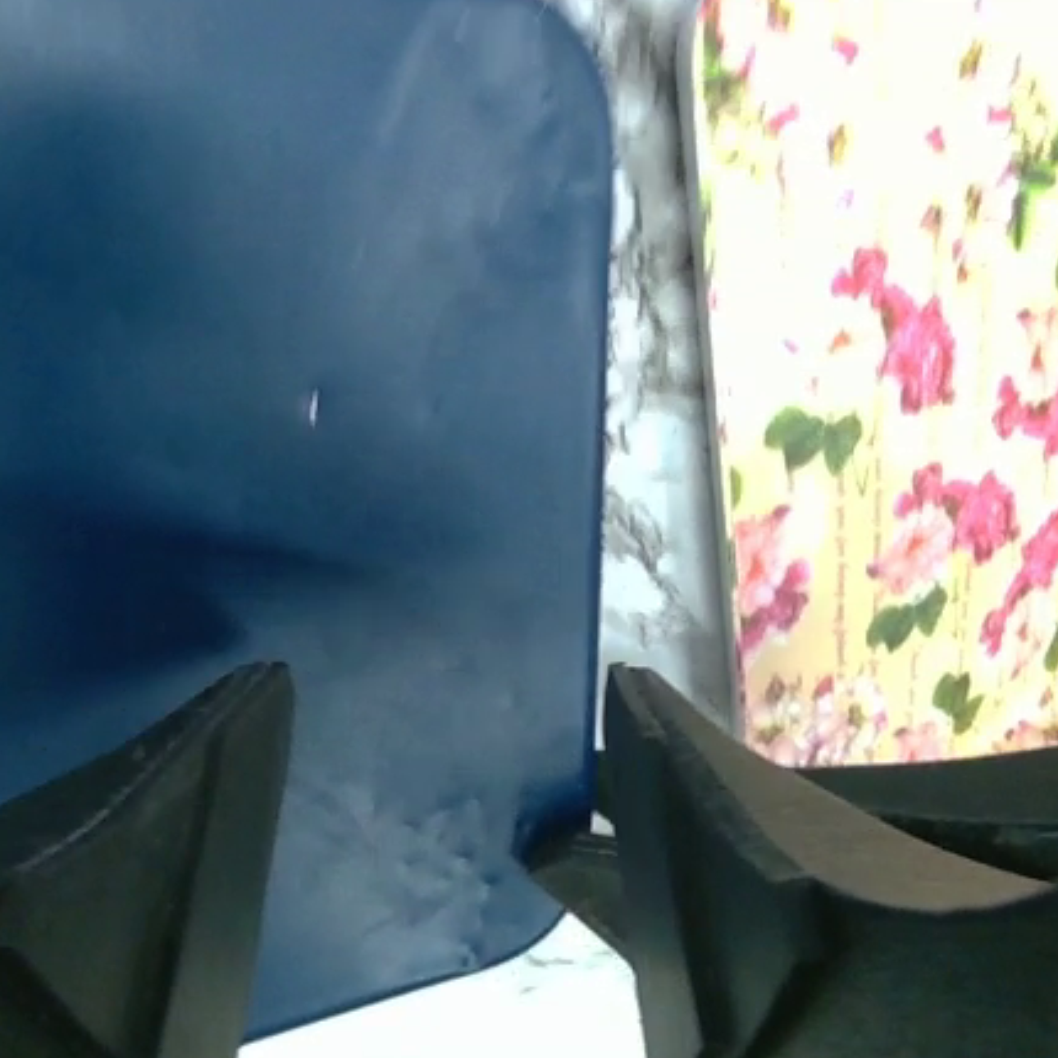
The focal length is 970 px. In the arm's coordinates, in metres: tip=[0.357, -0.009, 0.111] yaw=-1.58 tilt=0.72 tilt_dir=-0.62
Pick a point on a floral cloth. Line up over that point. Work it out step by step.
Floral cloth: at (931, 259)
Spot straight below the gripper: (394, 642)
Offset right in the image ≈ 0.194 m
Offset up in the image ≈ 0.065 m
Image right, in the arm's axes = (cos(yaw), sin(yaw)) = (cos(-1.58), sin(-1.58)) = (-0.009, -1.000)
Image up, in the arm's axes = (-sin(yaw), cos(yaw)) = (1.000, -0.009)
Move = offset right · image right + offset up · image up = 0.194 · (-0.009, -1.000) + 0.065 · (1.000, -0.009) = (0.063, -0.195) m
Goal = tip + move = (0.357, -0.009) + (0.063, -0.195) = (0.420, -0.204) m
Distance to move = √(0.063² + (-0.195)²) = 0.205 m
Lined up before the move (within 0.02 m)? 0.205 ≥ 0.02, so no
